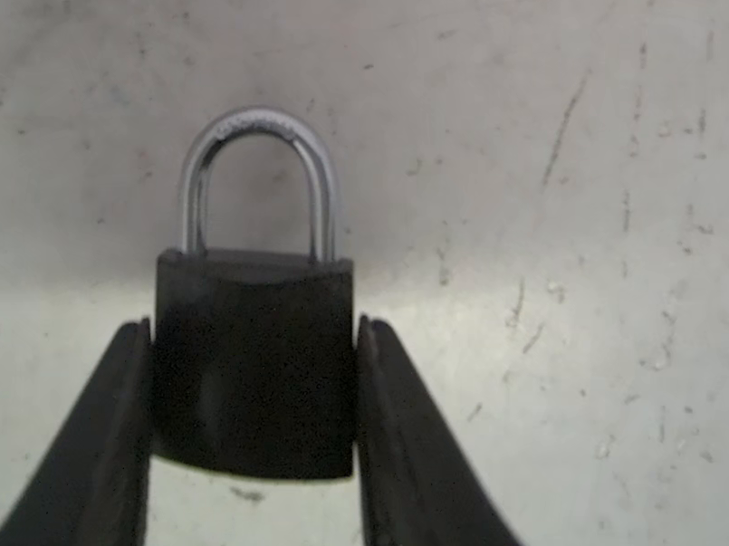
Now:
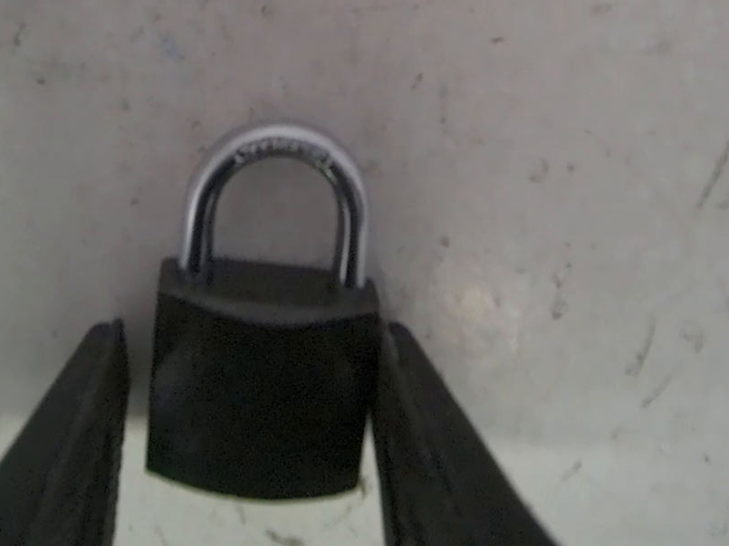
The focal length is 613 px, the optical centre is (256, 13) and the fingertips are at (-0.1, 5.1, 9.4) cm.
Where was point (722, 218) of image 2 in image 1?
[563, 191]
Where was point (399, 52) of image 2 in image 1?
[294, 83]
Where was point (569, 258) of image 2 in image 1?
[447, 234]
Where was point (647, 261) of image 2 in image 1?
[510, 231]
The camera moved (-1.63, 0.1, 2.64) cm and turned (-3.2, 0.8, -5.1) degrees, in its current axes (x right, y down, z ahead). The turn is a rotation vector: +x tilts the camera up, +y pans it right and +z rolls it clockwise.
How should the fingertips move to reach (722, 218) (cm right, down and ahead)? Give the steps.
Match in image 1: (563, 191)
Lens distortion: small
With the camera's turn undone = (563, 191) rotated by (3.2, -0.8, 5.1) degrees = (533, 179)
Parallax in x = 533 − 722 = -189 px
Pixels from centre = 533 − 256 = 277 px
Depth = (focal length × move right − pixels from centre × move ahead) / parallax = (613 × (-1.63) − 277 × 2.64) / (-189) = (-999.19 − 731.28) / (-189) = -1730.47 / (-189) = 9.2 cm
Right of the camera ≈ 7.0 cm
Down from the camera ≈ 2.9 cm
From the fingertips = (right, down, depth) − fingertips = (7.0, 2.9, 9.2) − (-0.1, 5.1, 9.4) = (7.1, -2.2, -0.2) cm
Would closing now pinch that exact spot? no
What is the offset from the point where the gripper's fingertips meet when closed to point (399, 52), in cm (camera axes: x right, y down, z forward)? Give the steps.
Match in image 1: (294, 83)
Lens distortion: small
With the camera's turn undone = (294, 83) rotated by (3.2, -0.8, 5.1) degrees = (280, 51)
Parallax in x = 280 − 399 = -119 px
Pixels from centre = 280 − 256 = 24 px
Depth = (focal length × move right − pixels from centre × move ahead) / parallax = (613 × (-1.63) − 24 × 2.64) / (-119) = (-999.19 − 63.36) / (-119) = -1062.55 / (-119) = 8.9 cm
Right of the camera = (x − centre x) × depth / focal length = (399 − 256) × 8.9 / 613 = 2.1 cm
Down from the camera = (y − centre y) × depth / focal length = (52 − 13) × 8.9 / 613 = 0.6 cm
From the fingertips = (right, down, depth) − fingertips = (2.1, 0.6, 8.9) − (-0.1, 5.1, 9.4) = (2.2, -4.5, -0.5) cm
Would closing now pinch that exact spot? no
